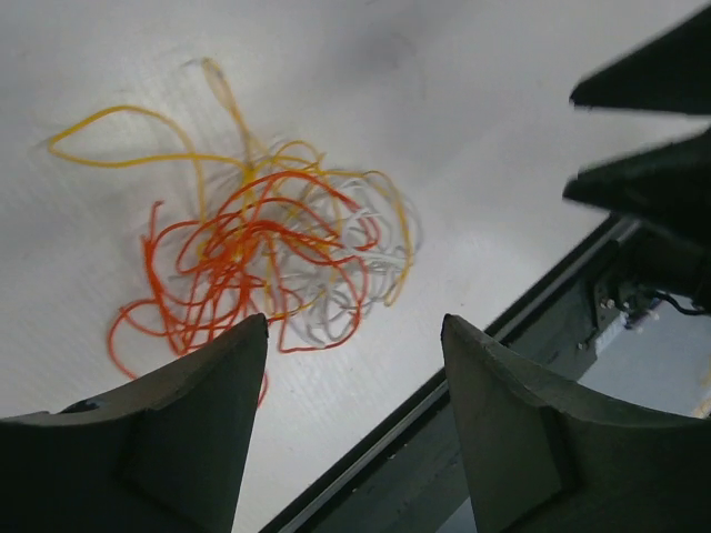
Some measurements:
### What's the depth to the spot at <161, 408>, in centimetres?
7.2 cm

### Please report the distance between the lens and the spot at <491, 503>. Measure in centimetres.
9.6 cm

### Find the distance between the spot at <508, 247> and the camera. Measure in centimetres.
37.0 cm

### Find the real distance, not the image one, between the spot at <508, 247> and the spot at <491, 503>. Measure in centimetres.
30.1 cm

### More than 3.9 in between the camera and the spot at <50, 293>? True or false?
True

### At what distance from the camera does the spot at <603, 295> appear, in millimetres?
470 mm

